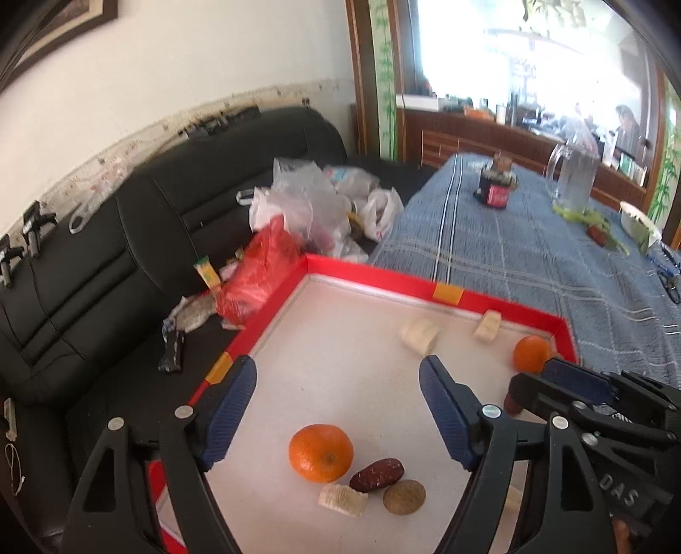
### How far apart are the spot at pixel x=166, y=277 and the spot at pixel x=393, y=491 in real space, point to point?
Straight line: 84.6 cm.

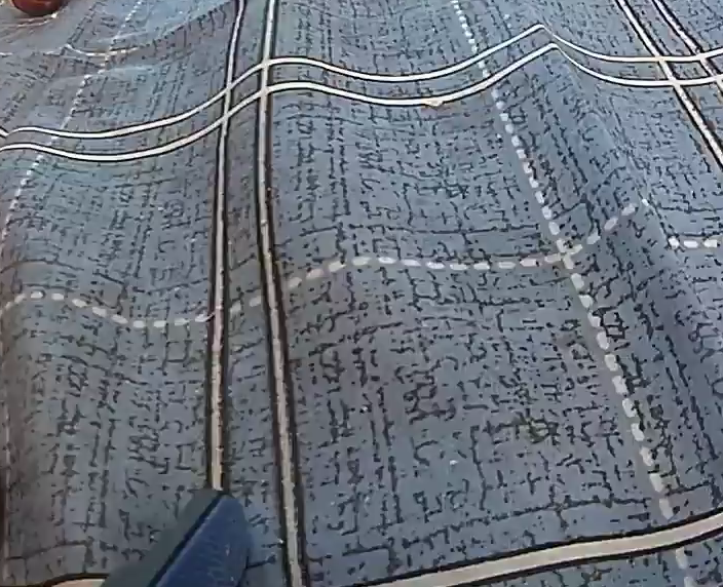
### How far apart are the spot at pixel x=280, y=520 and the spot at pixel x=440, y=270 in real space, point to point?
Straight line: 6.6 cm.

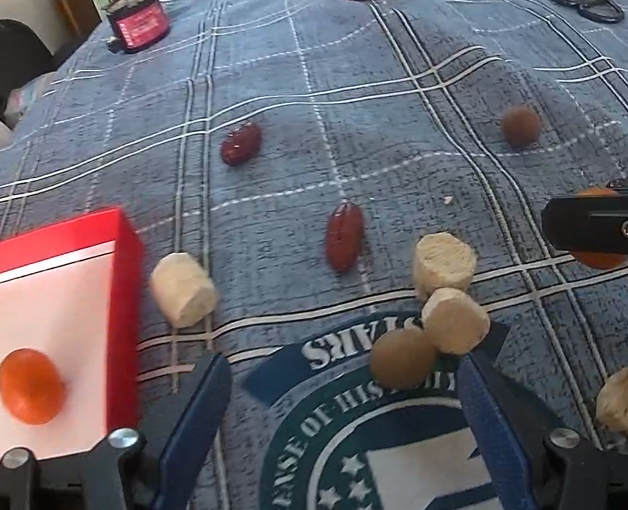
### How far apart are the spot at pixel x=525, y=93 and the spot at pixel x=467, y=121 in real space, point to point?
Straight line: 4.3 cm.

